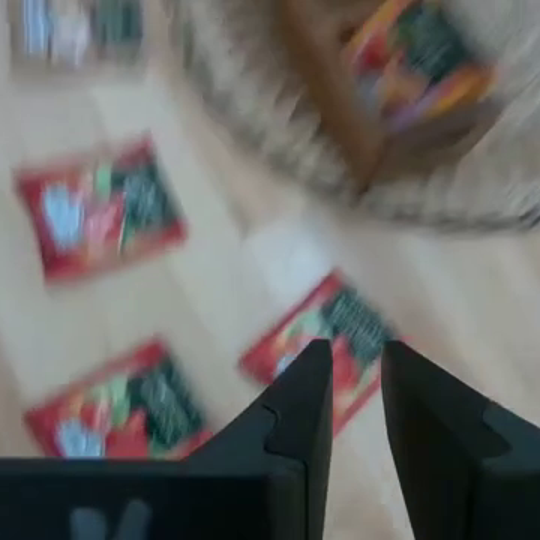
From the viewpoint of this photo, the red strawberry sachet at pixel (333, 315) is 27.7 centimeters away.
